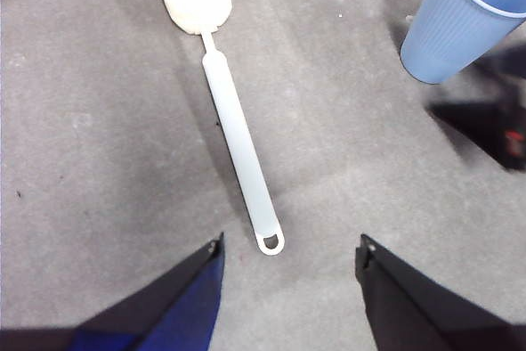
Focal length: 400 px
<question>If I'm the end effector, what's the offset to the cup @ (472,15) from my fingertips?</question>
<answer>The move is 0.124 meters right, 0.072 meters up and 0.184 meters forward.</answer>
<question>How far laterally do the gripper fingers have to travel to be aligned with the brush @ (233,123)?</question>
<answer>Roughly 0.044 meters left.</answer>
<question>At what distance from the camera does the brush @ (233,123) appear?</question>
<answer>The brush @ (233,123) sits about 0.308 meters away.</answer>
